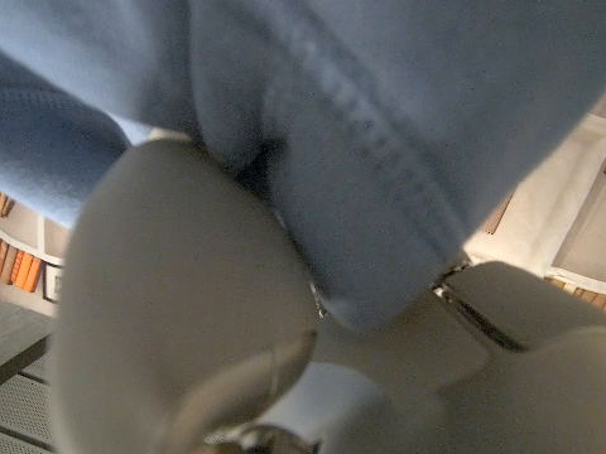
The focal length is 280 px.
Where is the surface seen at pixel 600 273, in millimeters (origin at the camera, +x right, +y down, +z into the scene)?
(491, 71, 474)

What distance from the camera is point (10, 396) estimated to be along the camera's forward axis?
1053 millimetres

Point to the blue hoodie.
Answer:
[395, 115]

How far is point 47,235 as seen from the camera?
0.57 metres

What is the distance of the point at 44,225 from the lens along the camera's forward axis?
0.57m

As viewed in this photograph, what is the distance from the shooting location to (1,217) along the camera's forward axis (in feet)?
1.93

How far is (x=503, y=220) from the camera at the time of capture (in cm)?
46.6

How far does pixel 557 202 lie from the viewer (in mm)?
453

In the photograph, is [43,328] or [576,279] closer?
[576,279]

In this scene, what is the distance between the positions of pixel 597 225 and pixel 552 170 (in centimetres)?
11.9

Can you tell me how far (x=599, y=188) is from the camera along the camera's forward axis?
1.501 feet

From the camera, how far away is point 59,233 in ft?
1.86

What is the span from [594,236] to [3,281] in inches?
46.45

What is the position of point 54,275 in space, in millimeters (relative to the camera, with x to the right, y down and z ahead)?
(-544, 99, 593)

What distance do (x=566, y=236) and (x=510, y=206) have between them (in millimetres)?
107

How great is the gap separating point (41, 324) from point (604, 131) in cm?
202.5
